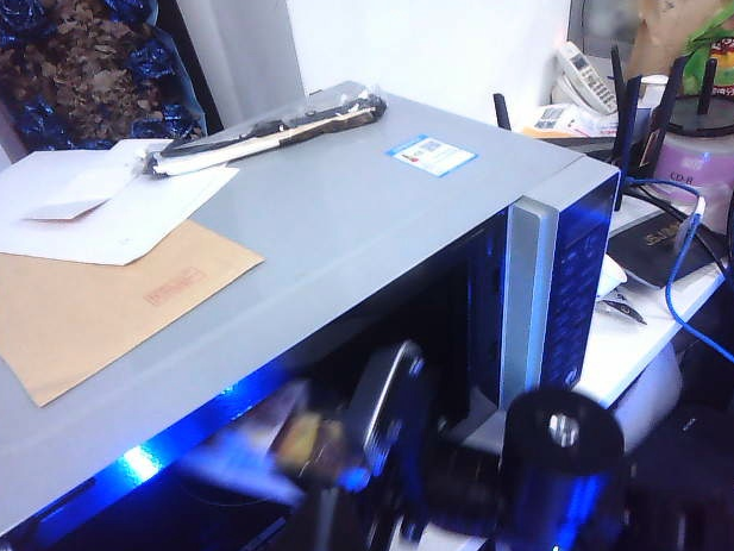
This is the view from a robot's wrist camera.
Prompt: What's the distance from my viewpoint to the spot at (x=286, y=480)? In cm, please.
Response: 29.7 centimeters

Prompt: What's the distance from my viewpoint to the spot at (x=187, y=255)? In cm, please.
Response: 35.8 centimeters

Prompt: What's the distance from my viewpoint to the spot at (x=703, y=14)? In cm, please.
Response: 86.4 centimeters

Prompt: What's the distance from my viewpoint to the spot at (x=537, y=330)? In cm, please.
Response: 43.2 centimeters

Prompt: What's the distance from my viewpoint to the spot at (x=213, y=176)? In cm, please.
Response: 44.3 centimeters

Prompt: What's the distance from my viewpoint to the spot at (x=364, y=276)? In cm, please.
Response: 32.4 centimeters

